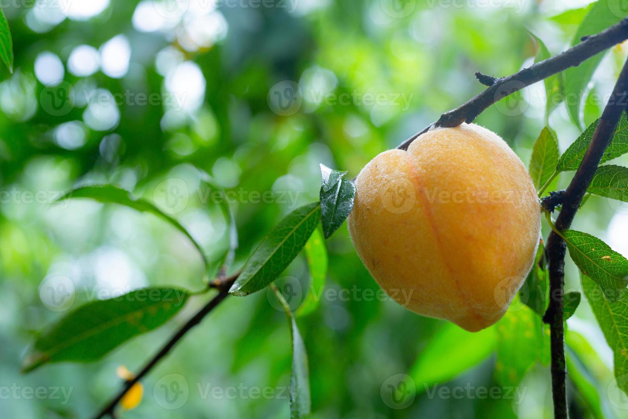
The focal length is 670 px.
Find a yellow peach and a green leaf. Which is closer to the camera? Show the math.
Yellow peach: pixel (448, 223), depth ≈ 20.9 cm
Green leaf: pixel (104, 325), depth ≈ 31.4 cm
Comparison: 20.9 < 31.4
Closer to the camera: yellow peach
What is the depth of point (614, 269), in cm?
22.1
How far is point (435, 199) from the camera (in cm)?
21.2
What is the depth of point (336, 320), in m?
0.46
